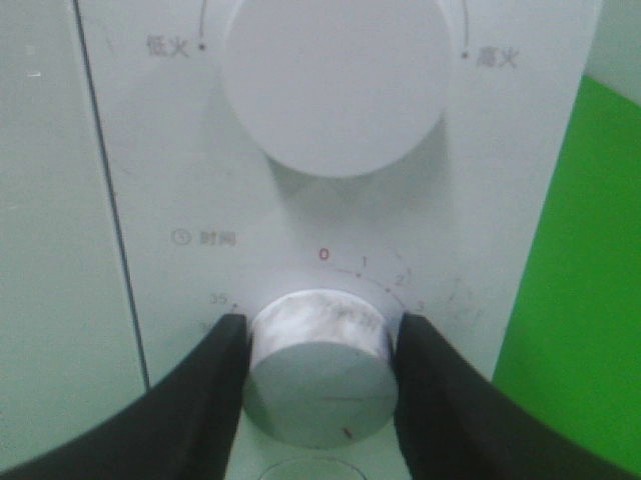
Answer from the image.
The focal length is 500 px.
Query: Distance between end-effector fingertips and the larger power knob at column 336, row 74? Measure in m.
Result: It measures 0.068 metres.
